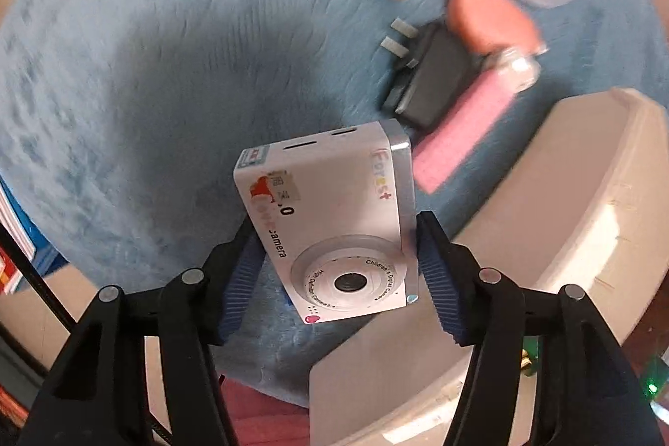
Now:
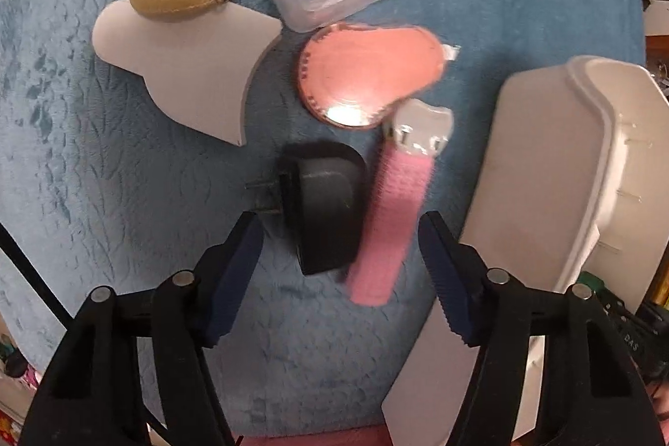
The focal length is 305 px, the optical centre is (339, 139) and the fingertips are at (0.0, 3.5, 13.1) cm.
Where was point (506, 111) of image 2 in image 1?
[556, 115]
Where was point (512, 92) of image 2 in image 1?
[565, 105]
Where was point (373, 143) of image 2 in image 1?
[477, 65]
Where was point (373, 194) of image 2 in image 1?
[468, 88]
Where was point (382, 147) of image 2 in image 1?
[482, 70]
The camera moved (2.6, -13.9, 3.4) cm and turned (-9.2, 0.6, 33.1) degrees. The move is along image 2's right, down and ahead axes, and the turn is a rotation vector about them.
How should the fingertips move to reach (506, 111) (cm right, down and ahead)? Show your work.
In image 1: (556, 115)
Lens distortion: too large to triangulate
Estimated depth ~ 14.9 cm
Right of the camera ~ 9.2 cm
Down from the camera ~ -1.5 cm
Offset = (right, down, depth) - fingertips = (9.2, -1.5, 14.9) - (0.0, 3.5, 13.1) = (9.2, -5.0, 1.8) cm
Between the fingers? no
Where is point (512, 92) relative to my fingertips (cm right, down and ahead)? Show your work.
In image 1: (565, 105)
Lens distortion: too large to triangulate
Estimated depth ~ 14.7 cm
Right of the camera ~ 9.5 cm
Down from the camera ~ -2.6 cm
Offset = (right, down, depth) - fingertips = (9.5, -2.6, 14.7) - (0.0, 3.5, 13.1) = (9.5, -6.1, 1.6) cm
Between the fingers? no
